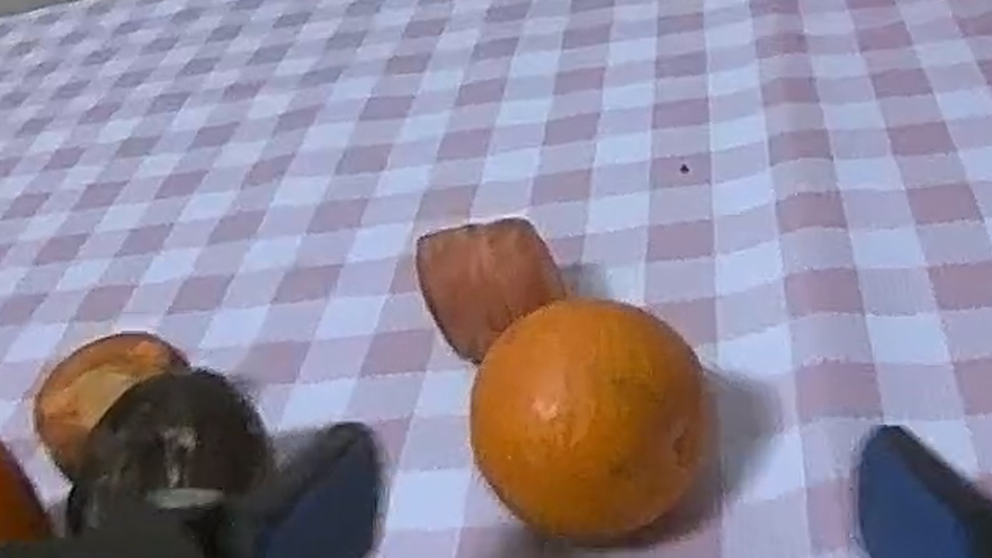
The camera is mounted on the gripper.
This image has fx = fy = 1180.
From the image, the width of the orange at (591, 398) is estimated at 3.6 cm.
